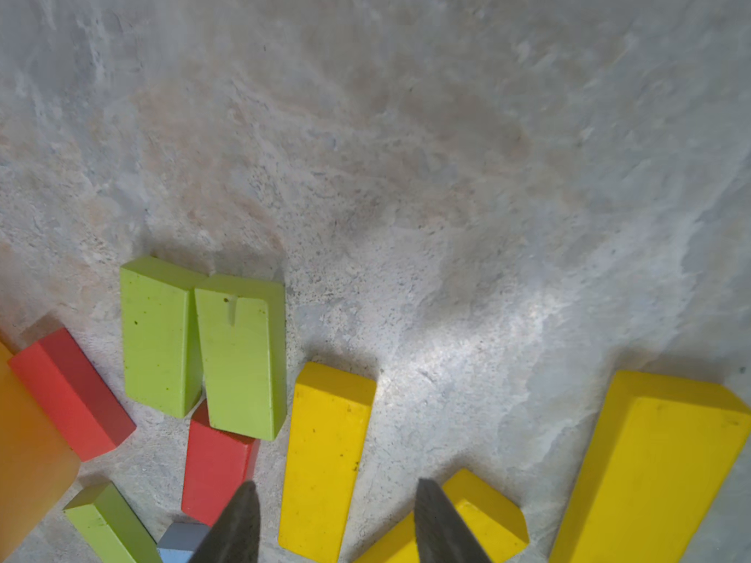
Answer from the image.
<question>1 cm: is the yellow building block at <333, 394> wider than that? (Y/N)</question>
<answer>Y</answer>
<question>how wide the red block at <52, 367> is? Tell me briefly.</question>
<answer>Width-wise, the red block at <52, 367> comes in at 3.1 cm.</answer>
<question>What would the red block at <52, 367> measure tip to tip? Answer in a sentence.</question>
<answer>Taking its longest dimension, the red block at <52, 367> measures about 5.9 cm.</answer>
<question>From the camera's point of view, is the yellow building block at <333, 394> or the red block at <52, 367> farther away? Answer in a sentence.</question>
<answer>Of the pair the red block at <52, 367> and the yellow building block at <333, 394>, the one farther out is the red block.</answer>
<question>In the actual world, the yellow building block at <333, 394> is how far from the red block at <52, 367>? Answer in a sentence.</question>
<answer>The 3D distance between the yellow building block at <333, 394> and the red block at <52, 367> comes to 13.6 cm.</answer>
